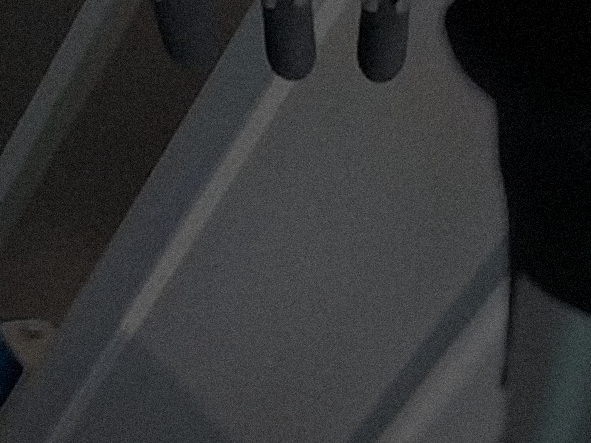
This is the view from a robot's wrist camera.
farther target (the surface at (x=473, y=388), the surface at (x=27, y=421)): surface at (x=27, y=421)
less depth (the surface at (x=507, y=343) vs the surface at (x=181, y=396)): surface at (x=507, y=343)
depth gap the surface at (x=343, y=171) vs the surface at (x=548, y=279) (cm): 19.2
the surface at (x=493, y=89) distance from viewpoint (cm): 6.3
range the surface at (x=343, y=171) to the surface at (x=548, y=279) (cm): 19.4
